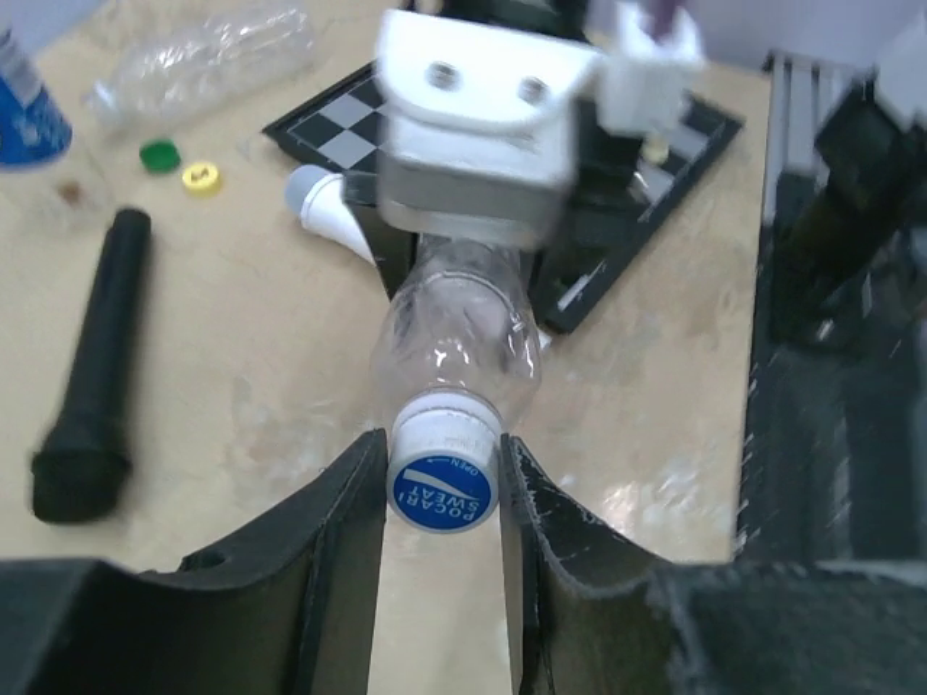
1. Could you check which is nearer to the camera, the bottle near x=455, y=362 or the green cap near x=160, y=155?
The bottle.
